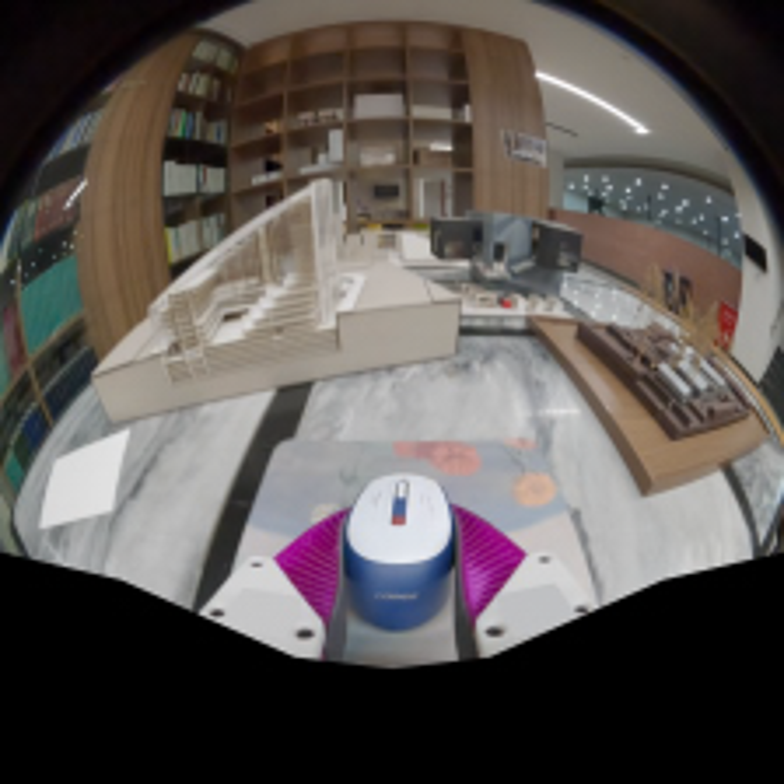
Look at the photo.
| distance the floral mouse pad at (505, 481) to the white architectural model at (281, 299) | 0.30 metres |
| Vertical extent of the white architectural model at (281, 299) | 0.22 metres |
